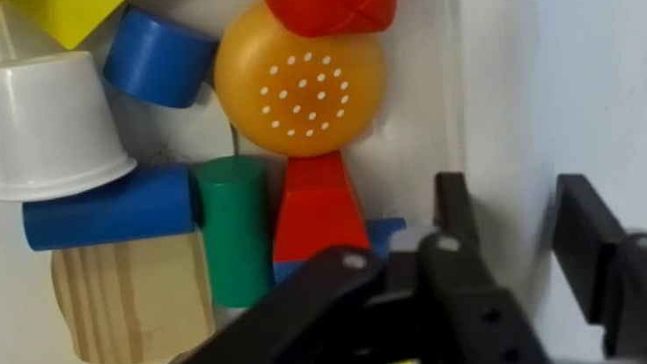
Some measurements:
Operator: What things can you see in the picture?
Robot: Colourful blocks, a white cup, a toy bun and a wooden piece
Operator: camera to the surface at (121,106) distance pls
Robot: 27.5 cm
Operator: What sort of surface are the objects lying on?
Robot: They are lying on a plain white surface.
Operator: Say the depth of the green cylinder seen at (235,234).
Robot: 27.5 cm
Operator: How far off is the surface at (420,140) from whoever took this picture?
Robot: 30.2 cm
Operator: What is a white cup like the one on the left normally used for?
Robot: Holding drinks or food
